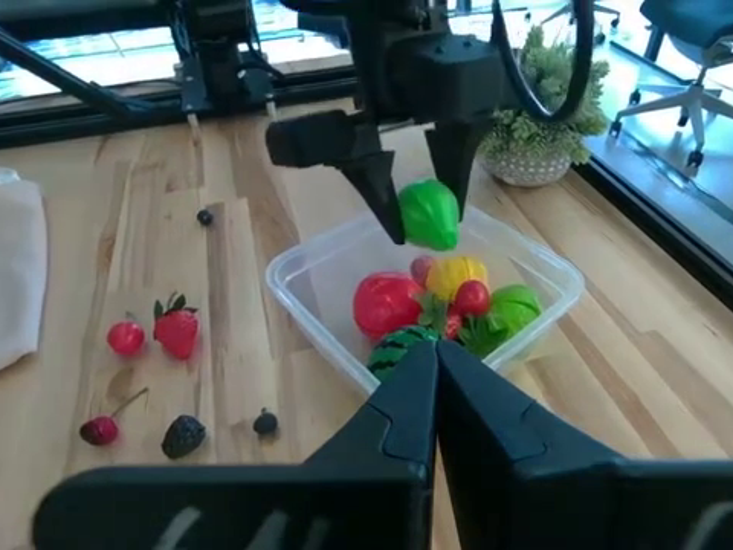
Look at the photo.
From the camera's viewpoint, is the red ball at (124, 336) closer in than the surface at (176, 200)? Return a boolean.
true
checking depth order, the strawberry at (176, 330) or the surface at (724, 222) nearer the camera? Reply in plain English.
Between the strawberry at (176, 330) and the surface at (724, 222), the one closer to the camera is the strawberry at (176, 330).
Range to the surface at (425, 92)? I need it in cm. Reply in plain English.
Relative to the camera, the surface at (425, 92) sits at a depth of 30.5 cm.
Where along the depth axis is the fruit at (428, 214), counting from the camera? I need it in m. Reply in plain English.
In this image, the depth of the fruit at (428, 214) is roughly 0.345 m.
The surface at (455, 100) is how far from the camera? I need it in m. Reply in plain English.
From the viewpoint of this photo, the surface at (455, 100) is 0.301 m away.
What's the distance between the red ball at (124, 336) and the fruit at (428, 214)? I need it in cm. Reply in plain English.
distance from the red ball at (124, 336) to the fruit at (428, 214) is roughly 24.4 cm
